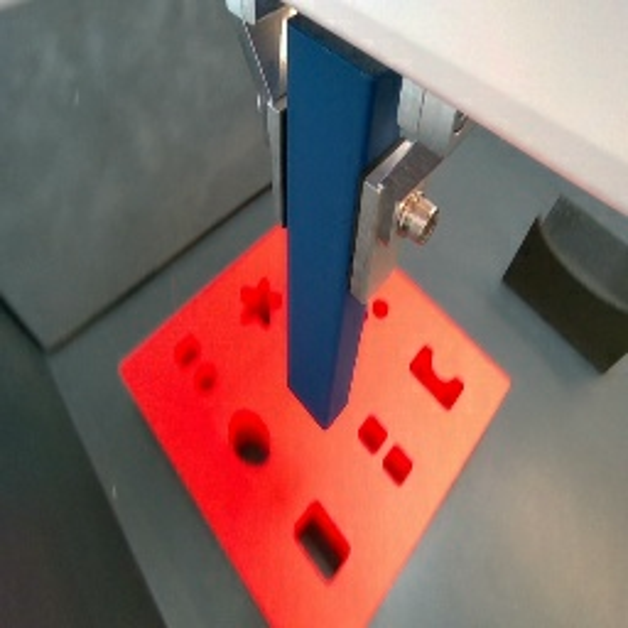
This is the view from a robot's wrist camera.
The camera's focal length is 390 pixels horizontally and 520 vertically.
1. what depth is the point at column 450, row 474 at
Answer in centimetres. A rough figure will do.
approximately 28 cm
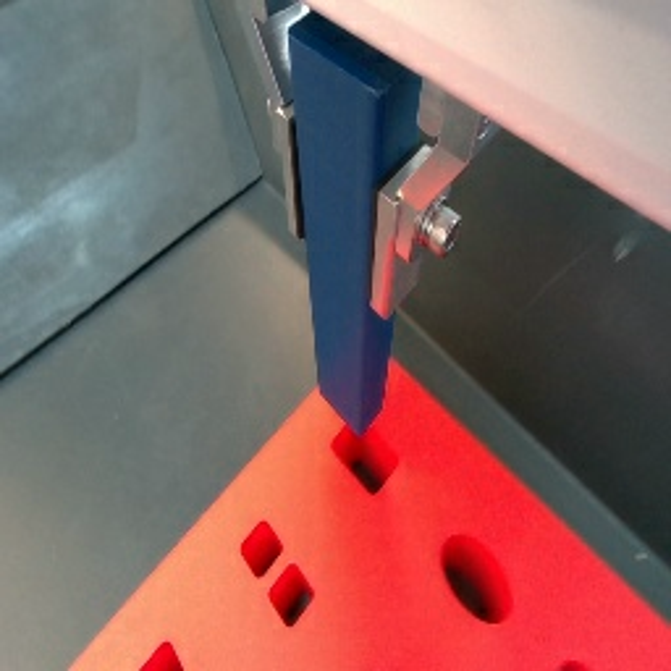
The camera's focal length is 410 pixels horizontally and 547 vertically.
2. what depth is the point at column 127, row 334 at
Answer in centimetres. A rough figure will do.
approximately 36 cm
